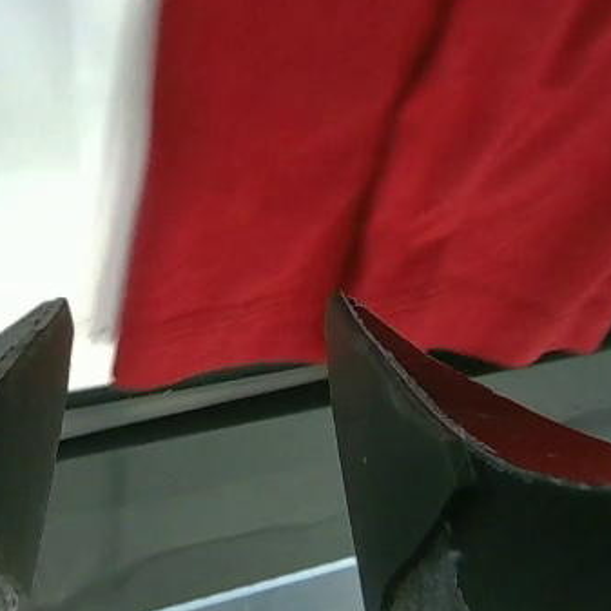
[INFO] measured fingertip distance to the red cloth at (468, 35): 10.7 cm
